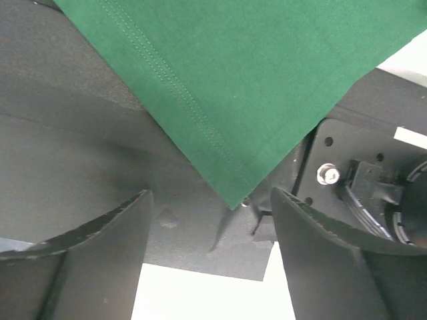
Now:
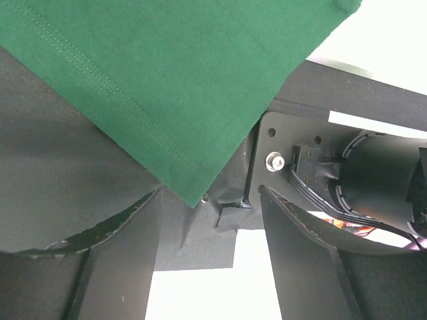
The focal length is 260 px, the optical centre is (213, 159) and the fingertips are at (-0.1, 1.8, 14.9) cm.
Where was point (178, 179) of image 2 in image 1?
[221, 177]
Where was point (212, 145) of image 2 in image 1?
[261, 146]
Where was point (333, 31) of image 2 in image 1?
[416, 37]
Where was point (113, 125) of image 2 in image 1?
[163, 111]
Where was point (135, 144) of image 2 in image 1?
[182, 134]
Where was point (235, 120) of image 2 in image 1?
[290, 123]
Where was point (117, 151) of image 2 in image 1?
[163, 138]
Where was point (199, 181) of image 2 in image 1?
[242, 182]
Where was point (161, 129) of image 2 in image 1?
[210, 122]
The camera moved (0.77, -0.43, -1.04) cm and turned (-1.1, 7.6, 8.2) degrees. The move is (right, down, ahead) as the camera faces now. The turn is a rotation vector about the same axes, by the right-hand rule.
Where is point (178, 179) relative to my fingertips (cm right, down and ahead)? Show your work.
Match in image 1: (221, 177)
Lens distortion: small
With the camera's turn undone = (221, 177) rotated by (1.1, -7.6, -8.2) degrees = (189, 173)
Parallax in x = 189 − 178 = 11 px
Pixels from centre = 189 − 213 = -24 px
Depth = (focal length × move right − pixels from centre × move ahead) / parallax = (260 × 0.77 − (-24) × (-1.04)) / 11 = (200.2 − 24.96) / 11 = 175.24 / 11 = 15.9 cm
Right of the camera = (x − centre x) × depth / focal length = (178 − 213) × 15.9 / 260 = -2.1 cm
Down from the camera = (y − centre y) × depth / focal length = (179 − 159) × 15.9 / 260 = 1.2 cm
Offset = (right, down, depth) − fingertips = (-2.1, 1.2, 15.9) − (-0.1, 1.8, 14.9) = (-2.0, -0.6, 1.0) cm
If I closed now, would that point be between the fingertips? maybe
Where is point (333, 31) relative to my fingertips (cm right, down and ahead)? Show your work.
Match in image 1: (416, 37)
Lens distortion: small
With the camera's turn undone = (416, 37) rotated by (1.1, -7.6, -8.2) degrees = (349, 18)
Parallax in x = 349 − 333 = 16 px
Pixels from centre = 349 − 213 = 136 px
Depth = (focal length × move right − pixels from centre × move ahead) / parallax = (260 × 0.77 − 136 × (-1.04)) / 16 = (200.2 − (-141.44)) / 16 = 341.64 / 16 = 21.4 cm
Right of the camera ≈ 10.0 cm
Down from the camera ≈ -10.6 cm
Offset = (right, down, depth) − fingertips = (10.0, -10.6, 21.4) − (-0.1, 1.8, 14.9) = (10.1, -12.4, 6.5) cm
If I closed now, would that point be between the fingertips? no
